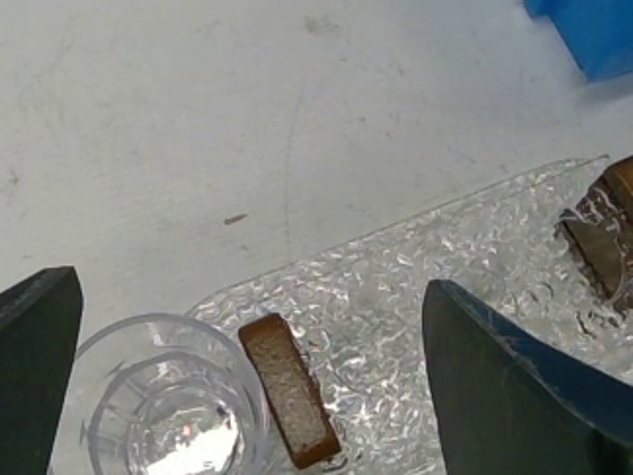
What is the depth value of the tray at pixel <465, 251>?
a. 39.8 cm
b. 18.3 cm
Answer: a
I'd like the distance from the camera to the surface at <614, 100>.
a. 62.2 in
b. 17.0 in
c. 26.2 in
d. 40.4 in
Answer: b
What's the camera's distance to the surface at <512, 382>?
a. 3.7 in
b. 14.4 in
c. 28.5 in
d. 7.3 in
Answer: a
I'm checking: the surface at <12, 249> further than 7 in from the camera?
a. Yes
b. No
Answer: a
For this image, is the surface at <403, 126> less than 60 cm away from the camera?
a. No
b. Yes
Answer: b
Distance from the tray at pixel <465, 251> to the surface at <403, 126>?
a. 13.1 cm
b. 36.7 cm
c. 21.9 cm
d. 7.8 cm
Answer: d
